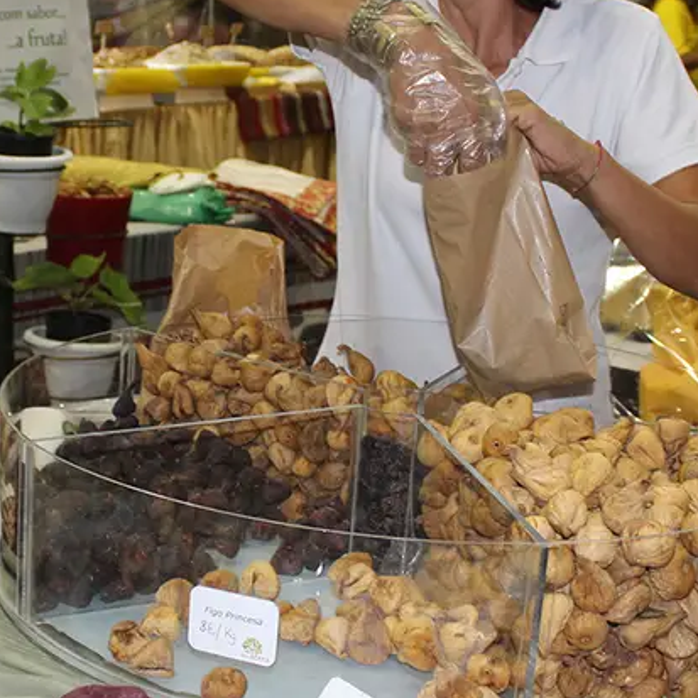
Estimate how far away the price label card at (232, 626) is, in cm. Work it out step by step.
Opposite edges: (187, 617), (279, 636)
Actual size ~ 8.2 cm
Size in the image = sqrt((279 - 187)**2 + (636 - 617)**2) = 94 px
Focal length ~ 1490 px
Distance from the camera = focal length * actual size / size in the image = 1490 * 8.2 / 94 = 130.0 cm
